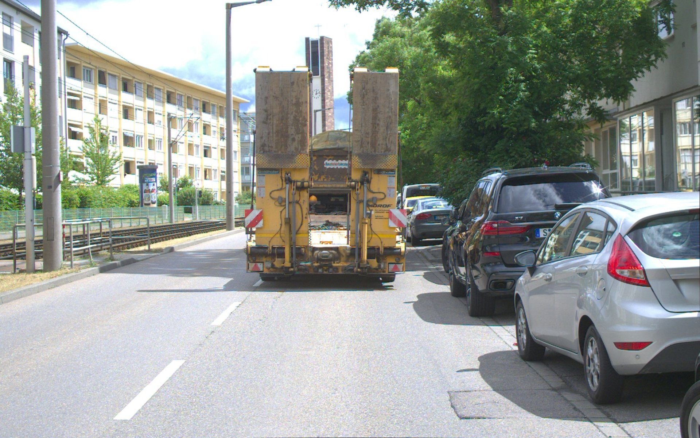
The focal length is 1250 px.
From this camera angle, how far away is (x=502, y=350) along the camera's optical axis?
12333 mm

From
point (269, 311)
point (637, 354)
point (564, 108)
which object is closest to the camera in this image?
point (637, 354)

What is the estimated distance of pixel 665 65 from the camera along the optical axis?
1100 inches

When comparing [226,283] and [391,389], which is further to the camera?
[226,283]

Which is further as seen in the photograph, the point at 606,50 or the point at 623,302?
the point at 606,50

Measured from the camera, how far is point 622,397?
862 centimetres

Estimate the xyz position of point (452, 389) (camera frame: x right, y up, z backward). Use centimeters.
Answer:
(83, -137, -989)

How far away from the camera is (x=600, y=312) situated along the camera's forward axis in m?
8.80

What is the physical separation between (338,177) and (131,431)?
2257cm

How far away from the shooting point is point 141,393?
9.58 metres

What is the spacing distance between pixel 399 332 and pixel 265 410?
5.21 metres

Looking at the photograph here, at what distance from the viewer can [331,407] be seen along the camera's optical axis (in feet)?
29.6

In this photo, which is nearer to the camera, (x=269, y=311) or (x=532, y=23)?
(x=269, y=311)

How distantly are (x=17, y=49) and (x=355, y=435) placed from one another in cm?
7119

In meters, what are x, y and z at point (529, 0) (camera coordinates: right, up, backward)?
(4.85, 5.66, -33.35)

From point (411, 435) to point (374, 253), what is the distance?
11121 millimetres

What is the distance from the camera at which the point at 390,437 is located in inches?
315

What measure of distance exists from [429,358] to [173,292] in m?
8.33

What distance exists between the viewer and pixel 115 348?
12385 millimetres

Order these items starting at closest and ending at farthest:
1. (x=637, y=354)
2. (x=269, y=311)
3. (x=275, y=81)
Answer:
(x=637, y=354)
(x=269, y=311)
(x=275, y=81)

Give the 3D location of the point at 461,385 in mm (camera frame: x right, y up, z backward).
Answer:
(923, -1374, -10144)

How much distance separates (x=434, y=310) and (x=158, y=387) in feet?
23.1

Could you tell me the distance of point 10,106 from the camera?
2898 inches
